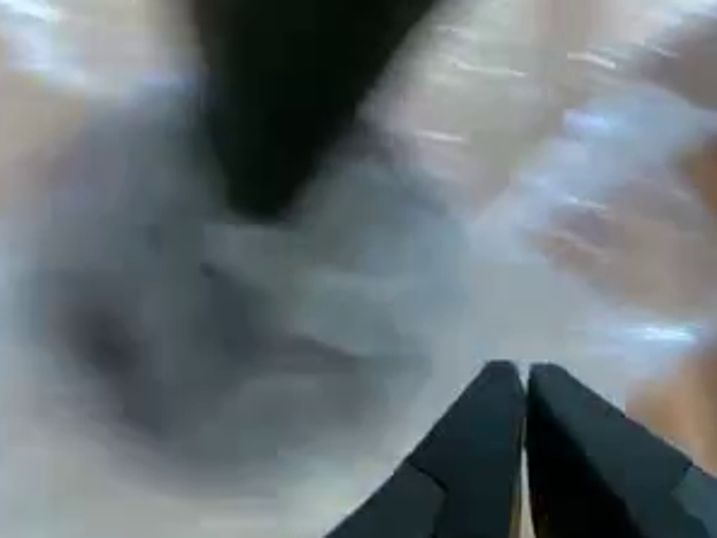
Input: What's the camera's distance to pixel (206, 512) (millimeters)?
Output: 230 mm.
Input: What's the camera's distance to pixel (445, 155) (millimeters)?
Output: 254 mm.
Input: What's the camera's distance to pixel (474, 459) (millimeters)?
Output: 74 mm.
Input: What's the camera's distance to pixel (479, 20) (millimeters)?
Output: 261 mm.
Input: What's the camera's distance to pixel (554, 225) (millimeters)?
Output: 259 mm.
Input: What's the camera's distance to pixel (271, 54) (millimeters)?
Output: 122 mm.
